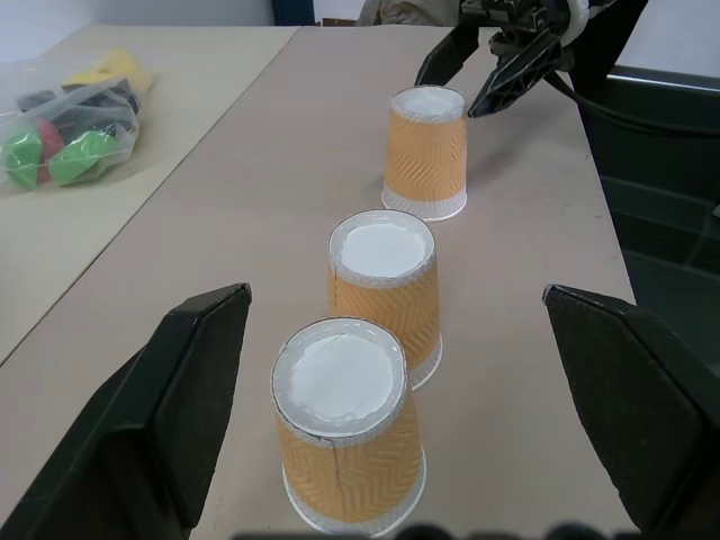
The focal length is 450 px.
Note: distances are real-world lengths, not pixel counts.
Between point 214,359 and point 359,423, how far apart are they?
0.275 feet

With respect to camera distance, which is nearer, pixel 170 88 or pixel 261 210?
pixel 261 210

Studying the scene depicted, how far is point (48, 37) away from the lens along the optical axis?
0.720m

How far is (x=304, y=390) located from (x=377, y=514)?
0.232 ft

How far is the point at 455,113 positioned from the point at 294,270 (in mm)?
157

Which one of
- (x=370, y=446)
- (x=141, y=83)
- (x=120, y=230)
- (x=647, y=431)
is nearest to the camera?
(x=647, y=431)

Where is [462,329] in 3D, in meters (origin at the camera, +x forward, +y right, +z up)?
(0.274, 0.062, -0.036)

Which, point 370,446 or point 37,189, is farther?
point 37,189

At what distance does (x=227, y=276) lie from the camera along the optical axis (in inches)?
12.58

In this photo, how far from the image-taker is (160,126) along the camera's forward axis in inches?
19.43

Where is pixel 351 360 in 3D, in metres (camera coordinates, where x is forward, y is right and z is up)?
(0.168, -0.004, -0.034)

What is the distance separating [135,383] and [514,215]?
33.1 centimetres

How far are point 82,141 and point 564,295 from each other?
1.486 ft

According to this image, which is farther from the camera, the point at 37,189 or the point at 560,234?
the point at 37,189

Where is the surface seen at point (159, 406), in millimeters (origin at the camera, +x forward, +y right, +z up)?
(61, -28, -19)

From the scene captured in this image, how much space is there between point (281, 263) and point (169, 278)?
0.082 metres

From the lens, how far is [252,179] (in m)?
0.408

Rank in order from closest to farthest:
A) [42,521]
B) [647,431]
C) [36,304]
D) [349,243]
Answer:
[42,521], [647,431], [349,243], [36,304]

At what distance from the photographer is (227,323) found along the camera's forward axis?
0.087 m

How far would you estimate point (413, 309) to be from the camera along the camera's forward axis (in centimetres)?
21.3

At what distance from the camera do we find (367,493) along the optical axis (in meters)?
0.173

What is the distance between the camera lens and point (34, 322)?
0.298 m

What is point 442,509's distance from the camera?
0.201 meters
